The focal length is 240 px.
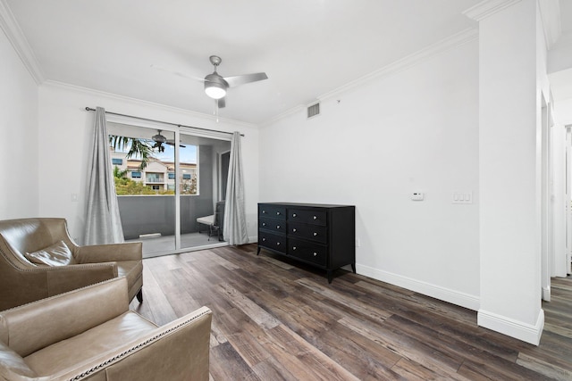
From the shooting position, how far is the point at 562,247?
10.5 ft

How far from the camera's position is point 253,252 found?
182 inches

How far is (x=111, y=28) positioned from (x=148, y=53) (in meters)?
0.41

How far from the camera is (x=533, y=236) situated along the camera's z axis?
1.80m

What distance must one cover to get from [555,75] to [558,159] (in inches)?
56.7

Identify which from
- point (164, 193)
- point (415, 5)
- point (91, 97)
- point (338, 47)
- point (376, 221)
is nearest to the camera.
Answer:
point (415, 5)

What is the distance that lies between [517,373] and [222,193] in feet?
16.0

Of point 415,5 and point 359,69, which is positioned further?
point 359,69

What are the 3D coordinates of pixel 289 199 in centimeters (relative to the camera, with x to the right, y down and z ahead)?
(6, 18, 471)

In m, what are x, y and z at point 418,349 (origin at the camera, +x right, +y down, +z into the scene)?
(0.99, 1.19, 1.78)

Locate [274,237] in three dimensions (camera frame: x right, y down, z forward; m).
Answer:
(-0.19, 0.80, 4.04)

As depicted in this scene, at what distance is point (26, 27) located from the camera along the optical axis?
7.55 ft

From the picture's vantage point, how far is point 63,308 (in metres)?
1.21

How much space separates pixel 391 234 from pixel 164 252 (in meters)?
3.91

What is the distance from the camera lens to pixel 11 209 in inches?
97.8

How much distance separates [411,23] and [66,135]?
4.70m

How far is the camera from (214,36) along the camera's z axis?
2.40 meters

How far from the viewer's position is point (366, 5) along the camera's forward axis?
79.7 inches

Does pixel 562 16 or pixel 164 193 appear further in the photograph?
pixel 164 193

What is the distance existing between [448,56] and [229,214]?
14.2 ft

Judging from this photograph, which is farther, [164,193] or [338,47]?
[164,193]

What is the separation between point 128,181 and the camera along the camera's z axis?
4.13 m

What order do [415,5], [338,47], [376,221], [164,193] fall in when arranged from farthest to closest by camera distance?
[164,193] > [376,221] > [338,47] > [415,5]
